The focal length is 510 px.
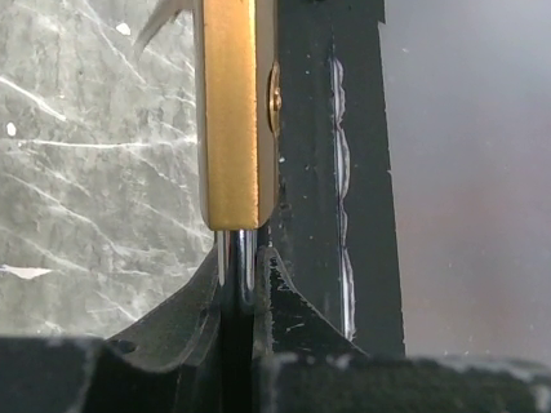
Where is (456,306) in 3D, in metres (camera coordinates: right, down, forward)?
(0.155, 0.086, 0.435)

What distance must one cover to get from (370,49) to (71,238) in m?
0.303

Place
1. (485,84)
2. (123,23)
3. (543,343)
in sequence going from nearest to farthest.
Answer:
(123,23) → (543,343) → (485,84)

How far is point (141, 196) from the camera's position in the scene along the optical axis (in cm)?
33.2

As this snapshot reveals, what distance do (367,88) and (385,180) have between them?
8.3 centimetres

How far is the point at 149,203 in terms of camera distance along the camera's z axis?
0.333 m

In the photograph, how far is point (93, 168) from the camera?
12.65 inches

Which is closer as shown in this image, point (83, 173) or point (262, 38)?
point (262, 38)

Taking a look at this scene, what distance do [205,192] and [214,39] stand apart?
2.5 cm

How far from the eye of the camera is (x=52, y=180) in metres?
0.308

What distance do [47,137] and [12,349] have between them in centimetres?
30.9

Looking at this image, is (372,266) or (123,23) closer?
(123,23)

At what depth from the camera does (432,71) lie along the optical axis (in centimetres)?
48.7

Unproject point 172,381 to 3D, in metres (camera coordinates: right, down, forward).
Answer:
(-0.009, 0.015, 0.043)

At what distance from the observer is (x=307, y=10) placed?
430mm

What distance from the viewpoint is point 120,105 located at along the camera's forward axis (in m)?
0.339

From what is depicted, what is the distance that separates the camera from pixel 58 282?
0.298m
